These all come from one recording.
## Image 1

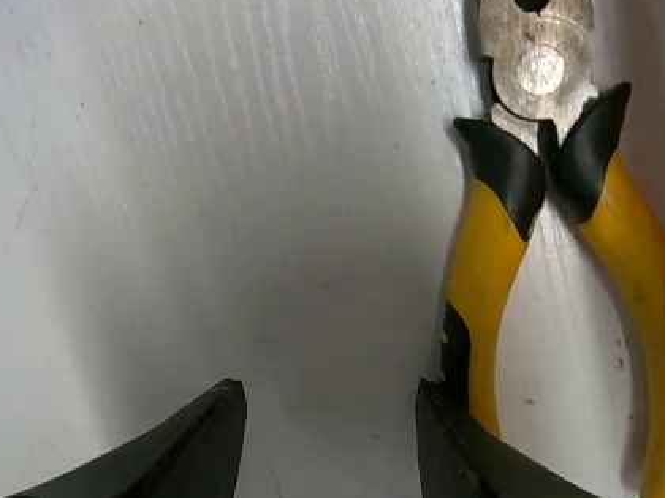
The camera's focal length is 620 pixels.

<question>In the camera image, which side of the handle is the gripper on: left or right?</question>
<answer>Left</answer>
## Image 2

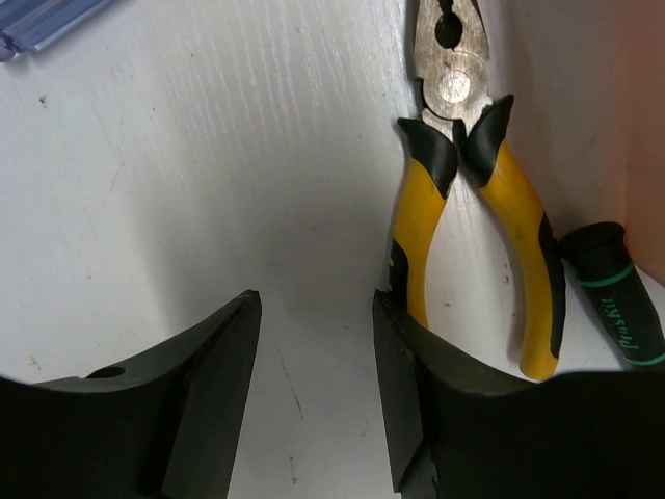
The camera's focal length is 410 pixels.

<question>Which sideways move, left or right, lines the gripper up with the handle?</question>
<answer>Right</answer>
